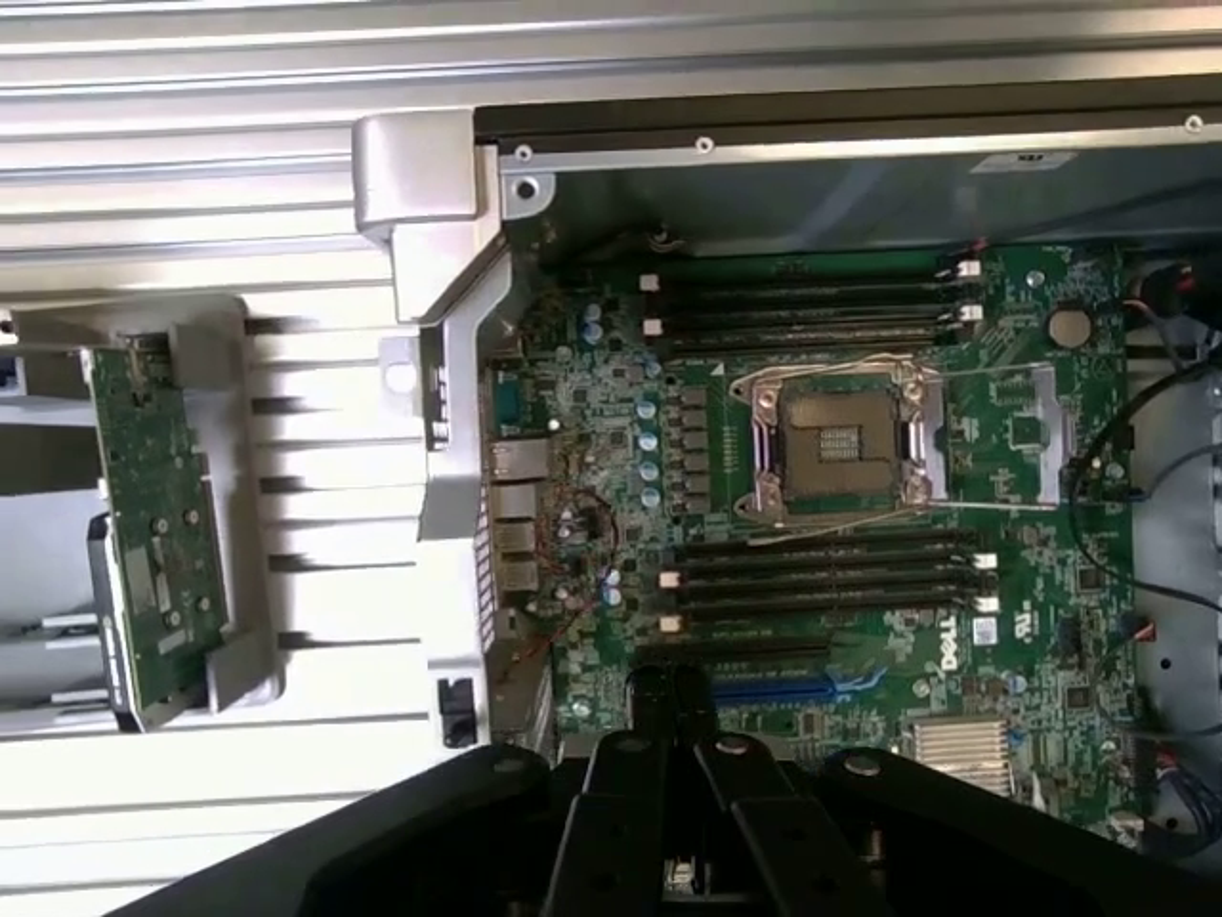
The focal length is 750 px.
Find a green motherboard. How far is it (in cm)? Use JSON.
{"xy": [736, 411], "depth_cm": 35.8}
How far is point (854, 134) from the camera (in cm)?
20.6
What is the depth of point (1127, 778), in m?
0.364
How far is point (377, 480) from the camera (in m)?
0.376
